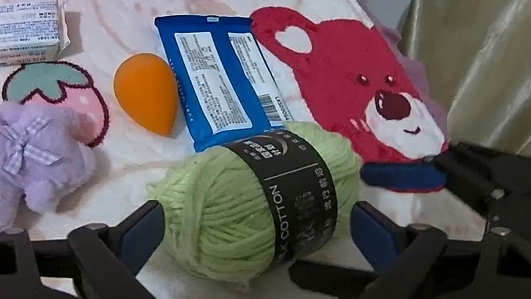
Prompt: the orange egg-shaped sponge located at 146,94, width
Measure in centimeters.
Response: 4.2 cm

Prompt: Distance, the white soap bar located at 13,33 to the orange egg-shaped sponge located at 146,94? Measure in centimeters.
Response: 9.9 cm

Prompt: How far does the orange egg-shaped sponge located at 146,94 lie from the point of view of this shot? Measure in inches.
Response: 8.5 in

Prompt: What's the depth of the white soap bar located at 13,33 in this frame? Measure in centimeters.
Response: 19.7 cm

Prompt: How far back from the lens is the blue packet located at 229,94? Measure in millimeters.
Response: 254 mm

